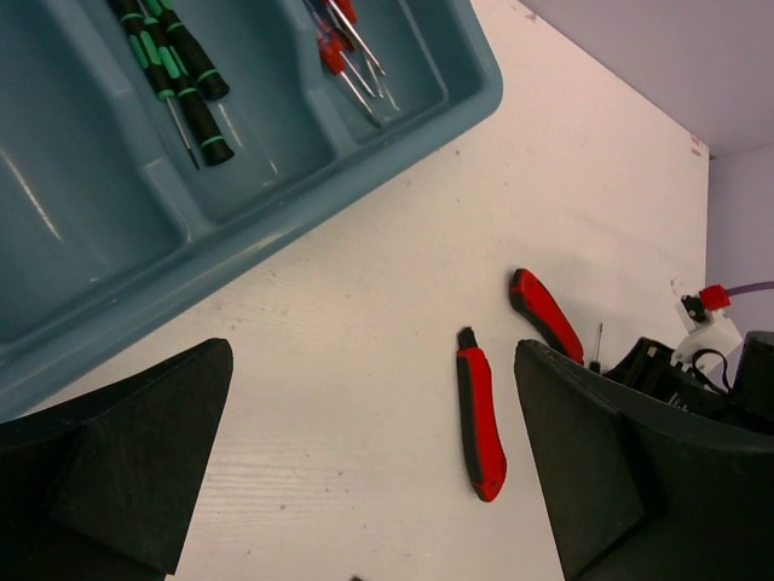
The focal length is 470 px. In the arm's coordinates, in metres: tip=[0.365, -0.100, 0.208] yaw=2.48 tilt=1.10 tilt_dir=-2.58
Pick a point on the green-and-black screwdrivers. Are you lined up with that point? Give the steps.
Green-and-black screwdrivers: pixel (177, 74)
Where the gripper would land if lowered straight down: (211, 348)
Offset right in the image ~ -0.033 m
Offset up in the image ~ 0.176 m
Image right, in the arm's axes = (cos(yaw), sin(yaw)) = (cos(2.48), sin(2.48)) = (-0.789, 0.614)
Image up, in the arm's axes = (-sin(yaw), cos(yaw)) = (-0.614, -0.789)
Move = offset right * image right + offset up * image up = -0.033 * (-0.789, 0.614) + 0.176 * (-0.614, -0.789) = (-0.082, -0.159) m
Target = tip + move = (0.365, -0.100) + (-0.082, -0.159) = (0.283, -0.259) m
Distance to move = sqrt((-0.082)**2 + (-0.159)**2) = 0.179 m
Lined up (within 0.02 m)? 0.179 >= 0.02, so no
